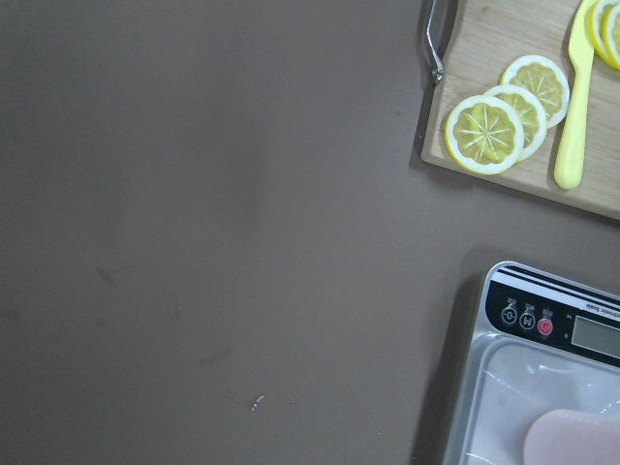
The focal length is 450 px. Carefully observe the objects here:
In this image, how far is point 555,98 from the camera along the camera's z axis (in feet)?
1.12

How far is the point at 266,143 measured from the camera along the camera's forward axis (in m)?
0.32

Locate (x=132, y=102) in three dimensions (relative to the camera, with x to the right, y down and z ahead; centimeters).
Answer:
(-12.3, -9.2, 31.1)

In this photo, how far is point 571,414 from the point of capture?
282mm

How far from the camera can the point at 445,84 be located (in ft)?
1.09

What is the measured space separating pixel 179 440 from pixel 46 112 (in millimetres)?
235

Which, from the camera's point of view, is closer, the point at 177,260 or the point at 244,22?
the point at 177,260

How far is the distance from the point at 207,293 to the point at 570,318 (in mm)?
261

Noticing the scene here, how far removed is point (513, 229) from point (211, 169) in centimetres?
23.3

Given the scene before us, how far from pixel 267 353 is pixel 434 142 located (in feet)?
0.63

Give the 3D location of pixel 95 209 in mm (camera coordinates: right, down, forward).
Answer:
(-143, -17, 301)

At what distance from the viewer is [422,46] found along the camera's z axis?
35.1cm

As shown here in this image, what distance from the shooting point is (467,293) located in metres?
0.34

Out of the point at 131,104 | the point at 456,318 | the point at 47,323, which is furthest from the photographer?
the point at 456,318

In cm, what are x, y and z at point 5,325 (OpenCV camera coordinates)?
(-19.4, 5.7, 28.5)

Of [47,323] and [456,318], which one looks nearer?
[47,323]

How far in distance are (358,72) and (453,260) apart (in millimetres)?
159

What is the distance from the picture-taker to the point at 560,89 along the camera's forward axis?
0.34 metres

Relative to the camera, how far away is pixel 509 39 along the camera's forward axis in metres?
0.34

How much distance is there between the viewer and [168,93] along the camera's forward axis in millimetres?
315

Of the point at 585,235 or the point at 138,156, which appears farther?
the point at 585,235

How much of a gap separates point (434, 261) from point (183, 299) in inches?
7.20

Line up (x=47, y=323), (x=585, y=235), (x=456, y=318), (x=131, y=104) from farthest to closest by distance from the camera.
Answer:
(x=585, y=235) → (x=456, y=318) → (x=131, y=104) → (x=47, y=323)
